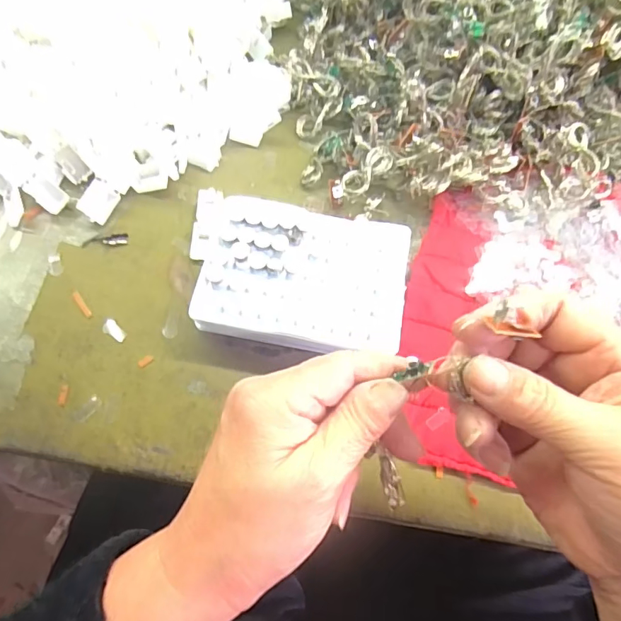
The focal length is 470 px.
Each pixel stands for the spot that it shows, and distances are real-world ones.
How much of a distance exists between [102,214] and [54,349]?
10.6 centimetres

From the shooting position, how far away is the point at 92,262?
13.23 inches

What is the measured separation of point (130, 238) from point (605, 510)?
32.3 centimetres

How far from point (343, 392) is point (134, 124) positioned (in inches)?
11.66

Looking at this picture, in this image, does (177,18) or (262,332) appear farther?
(177,18)

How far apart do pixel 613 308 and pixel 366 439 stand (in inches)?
9.73

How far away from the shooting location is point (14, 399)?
29.2cm

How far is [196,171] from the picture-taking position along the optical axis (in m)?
0.38

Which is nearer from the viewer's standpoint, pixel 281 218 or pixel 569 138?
pixel 281 218

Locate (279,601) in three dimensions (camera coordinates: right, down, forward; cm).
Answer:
(-2.6, 23.7, 38.1)

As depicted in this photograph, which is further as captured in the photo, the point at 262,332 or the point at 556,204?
the point at 556,204

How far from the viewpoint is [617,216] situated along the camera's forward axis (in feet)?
1.20

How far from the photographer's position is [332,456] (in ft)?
0.60

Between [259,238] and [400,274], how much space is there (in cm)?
9.6

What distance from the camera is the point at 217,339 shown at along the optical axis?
319 millimetres

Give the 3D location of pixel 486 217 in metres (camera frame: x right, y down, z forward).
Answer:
(0.136, -0.072, 0.361)

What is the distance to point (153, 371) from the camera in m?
0.31

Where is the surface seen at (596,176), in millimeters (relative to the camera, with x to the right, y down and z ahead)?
(225, -106, 369)

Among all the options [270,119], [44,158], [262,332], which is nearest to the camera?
[262,332]

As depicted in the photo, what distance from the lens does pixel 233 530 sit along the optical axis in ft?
0.57

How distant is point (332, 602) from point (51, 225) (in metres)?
0.38

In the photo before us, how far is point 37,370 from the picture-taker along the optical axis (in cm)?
30.1

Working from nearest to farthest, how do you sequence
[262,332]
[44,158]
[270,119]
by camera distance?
[262,332]
[44,158]
[270,119]
